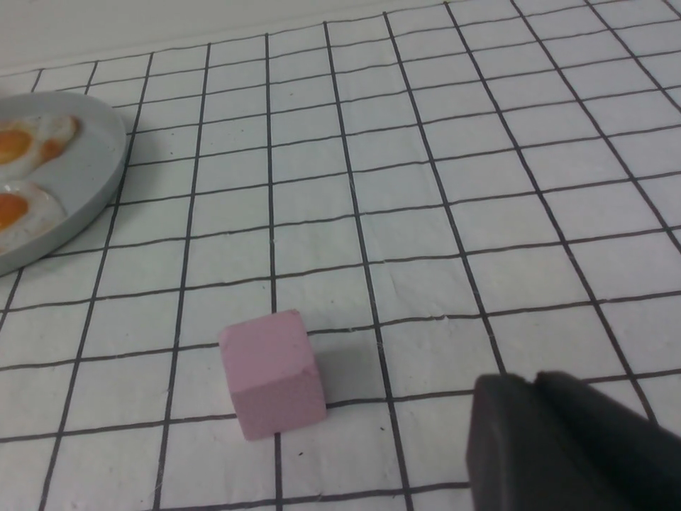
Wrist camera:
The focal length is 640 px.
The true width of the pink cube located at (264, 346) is 34 mm.
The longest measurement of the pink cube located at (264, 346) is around 47 mm.
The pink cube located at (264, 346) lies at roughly 252 mm from the camera.
